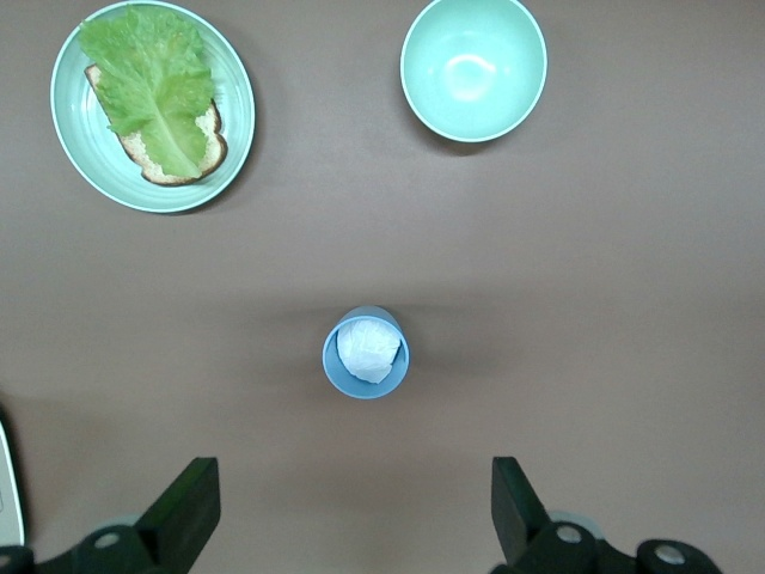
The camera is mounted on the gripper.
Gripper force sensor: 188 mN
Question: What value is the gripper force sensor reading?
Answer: 188 mN.

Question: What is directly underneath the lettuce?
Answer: A slice of bread.

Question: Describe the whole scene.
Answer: A plain grey-brown surface is seen from above, with a plate of food at the upper left, an empty bowl at the upper right and a small cup near the middle. Two dark gripper fingers reach in from the bottom, and part of a pale object shows at the left edge.

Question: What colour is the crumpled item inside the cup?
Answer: The crumpled item inside the cup is white.

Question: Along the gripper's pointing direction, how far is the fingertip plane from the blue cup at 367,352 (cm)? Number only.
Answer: 30.2

